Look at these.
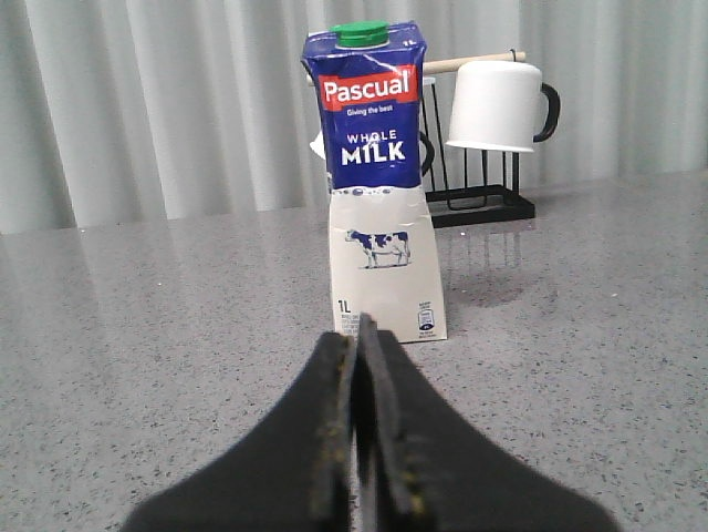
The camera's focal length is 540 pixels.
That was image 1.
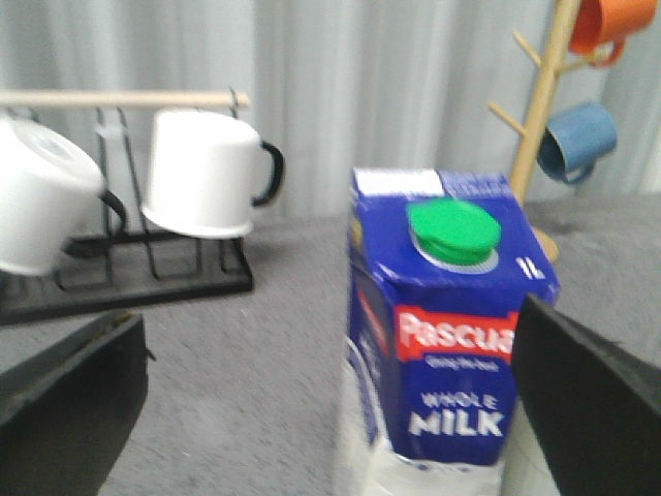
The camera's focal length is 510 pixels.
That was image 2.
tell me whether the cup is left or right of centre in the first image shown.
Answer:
right
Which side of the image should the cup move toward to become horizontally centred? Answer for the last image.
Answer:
right
